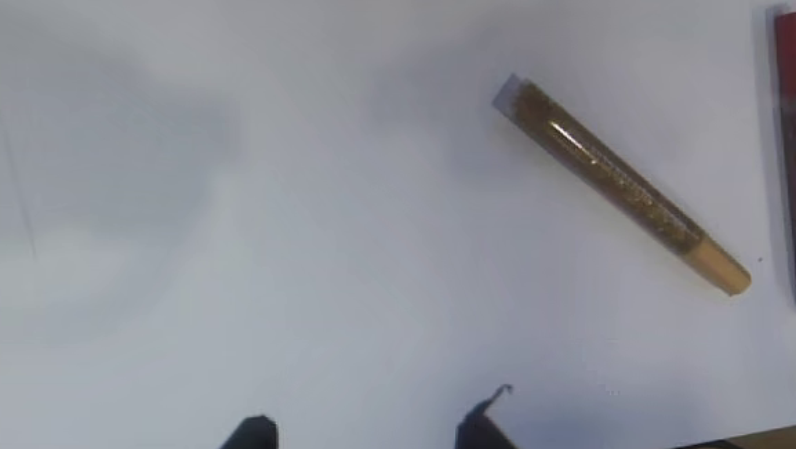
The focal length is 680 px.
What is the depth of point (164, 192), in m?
0.24
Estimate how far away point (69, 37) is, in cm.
22.7
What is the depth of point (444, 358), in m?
0.28
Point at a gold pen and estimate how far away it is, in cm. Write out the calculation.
Position in the image: (620, 184)
Opposite edges: (502, 85), (747, 289)
Span in the image = √((747 - 502)² + (289 - 85)²) = 319 px
Real span ≈ 13.6 cm
Distance from the camera = focal length · real span / span in the image = 680 · 13.6 / 319 = 29.0 cm
